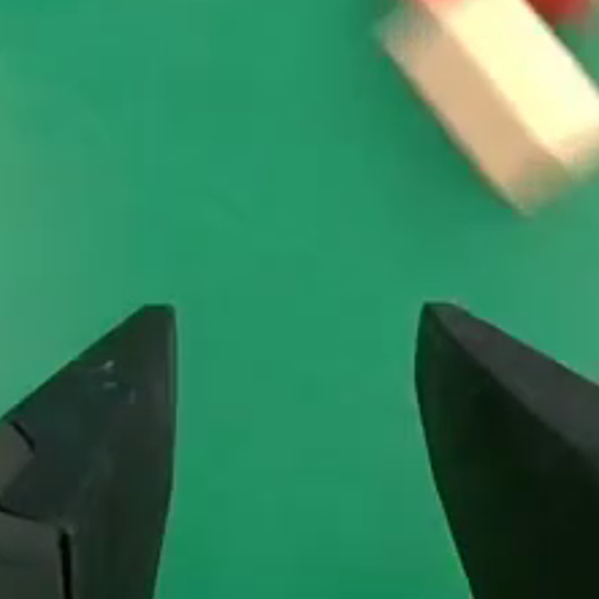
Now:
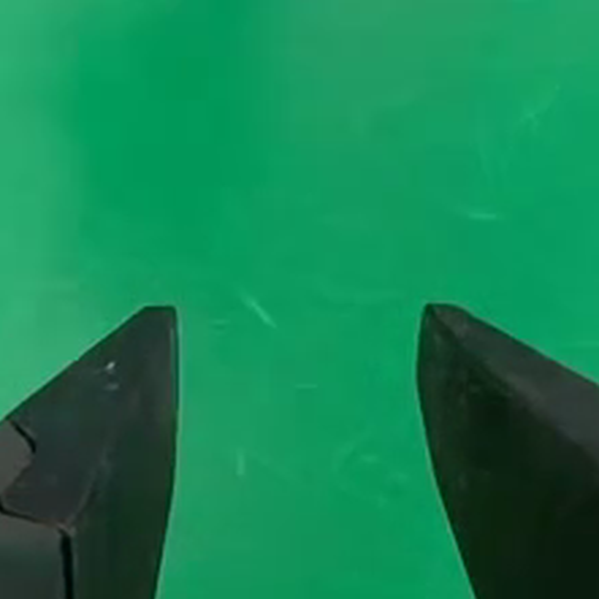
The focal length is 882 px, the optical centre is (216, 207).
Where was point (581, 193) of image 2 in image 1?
out of view
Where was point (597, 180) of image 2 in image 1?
out of view
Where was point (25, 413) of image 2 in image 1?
on the gripper
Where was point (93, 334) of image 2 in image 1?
out of view
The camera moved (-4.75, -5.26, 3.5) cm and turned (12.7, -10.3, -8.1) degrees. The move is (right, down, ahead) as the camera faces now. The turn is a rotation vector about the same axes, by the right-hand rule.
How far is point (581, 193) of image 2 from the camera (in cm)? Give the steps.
Match in image 1: out of view, so can't triangulate
Depth ≈ 27.6 cm
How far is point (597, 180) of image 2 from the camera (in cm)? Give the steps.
Match in image 1: out of view, so can't triangulate
Depth ≈ 28.0 cm
